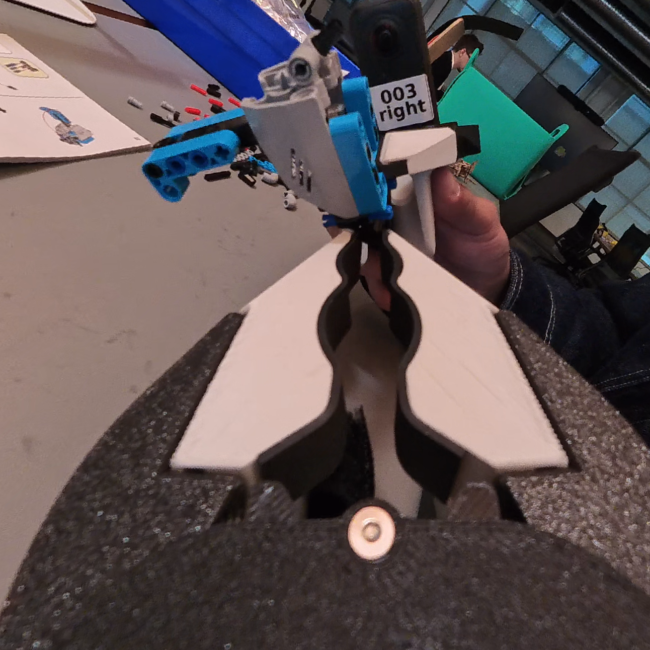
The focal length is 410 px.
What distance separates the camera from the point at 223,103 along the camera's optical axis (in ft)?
1.440

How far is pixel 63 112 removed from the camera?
0.916 feet

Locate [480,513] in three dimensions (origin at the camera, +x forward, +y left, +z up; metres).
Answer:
(0.058, -0.022, -0.026)

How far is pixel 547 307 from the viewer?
0.306m

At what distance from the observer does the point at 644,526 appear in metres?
0.055

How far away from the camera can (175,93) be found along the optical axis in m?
0.400

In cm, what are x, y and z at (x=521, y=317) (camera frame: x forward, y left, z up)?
(29.7, -15.3, 0.7)

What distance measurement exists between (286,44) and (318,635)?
518 mm

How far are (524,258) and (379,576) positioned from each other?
0.313 meters

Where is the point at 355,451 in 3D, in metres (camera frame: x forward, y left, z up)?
(0.230, -0.019, -0.066)

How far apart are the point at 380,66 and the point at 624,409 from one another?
0.304 metres

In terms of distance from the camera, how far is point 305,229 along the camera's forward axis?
1.195ft

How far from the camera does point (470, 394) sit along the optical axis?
0.074m

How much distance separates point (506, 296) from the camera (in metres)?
0.285

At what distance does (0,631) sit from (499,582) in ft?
0.190

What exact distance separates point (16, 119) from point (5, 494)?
217 millimetres

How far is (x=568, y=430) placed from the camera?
67mm
